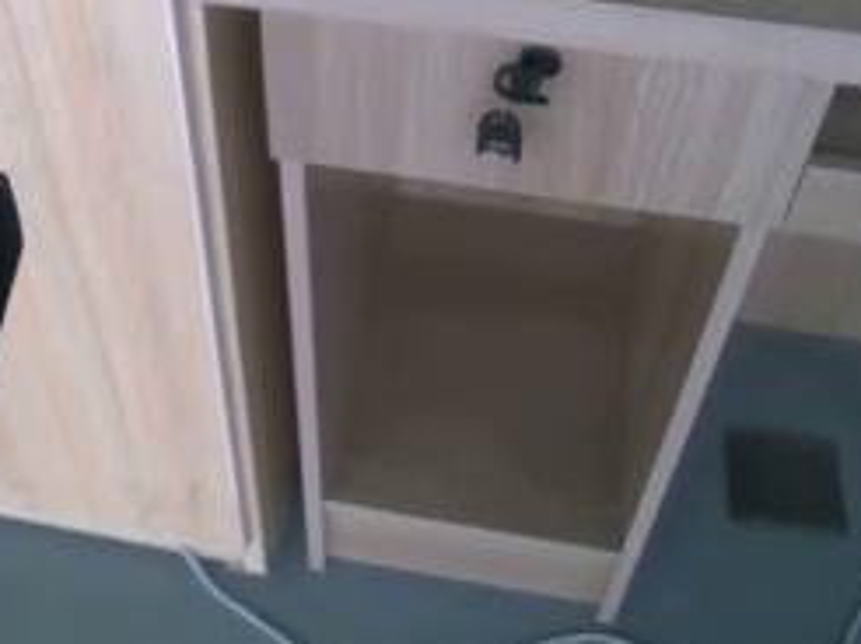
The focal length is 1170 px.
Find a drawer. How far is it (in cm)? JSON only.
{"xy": [659, 134], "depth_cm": 60.2}
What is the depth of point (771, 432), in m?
1.16
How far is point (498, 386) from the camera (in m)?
1.05
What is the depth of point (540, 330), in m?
1.09
